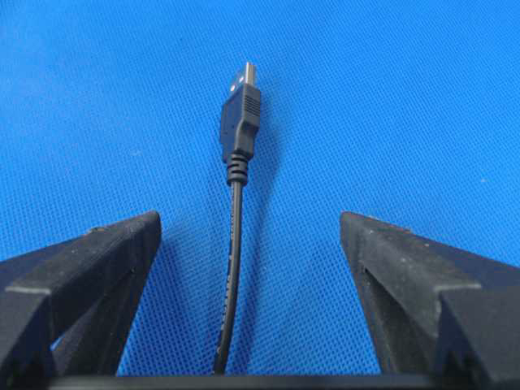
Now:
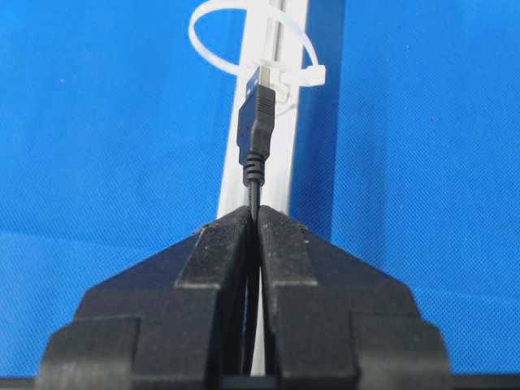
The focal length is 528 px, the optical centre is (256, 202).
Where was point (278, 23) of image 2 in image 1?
out of view
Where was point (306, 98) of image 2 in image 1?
out of view
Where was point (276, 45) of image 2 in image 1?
out of view
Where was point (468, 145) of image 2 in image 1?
out of view
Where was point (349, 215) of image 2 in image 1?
out of view
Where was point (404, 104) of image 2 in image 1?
out of view
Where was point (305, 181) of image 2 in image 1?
out of view
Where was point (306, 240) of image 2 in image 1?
on the gripper
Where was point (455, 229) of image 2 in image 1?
out of view
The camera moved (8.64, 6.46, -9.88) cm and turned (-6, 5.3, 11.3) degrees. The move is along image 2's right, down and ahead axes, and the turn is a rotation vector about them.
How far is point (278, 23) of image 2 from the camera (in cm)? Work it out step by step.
Same point in image 1: out of view, so can't triangulate
Estimated depth: about 26.2 cm
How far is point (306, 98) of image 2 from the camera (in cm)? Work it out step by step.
Same point in image 1: out of view, so can't triangulate
Estimated depth: about 27.2 cm
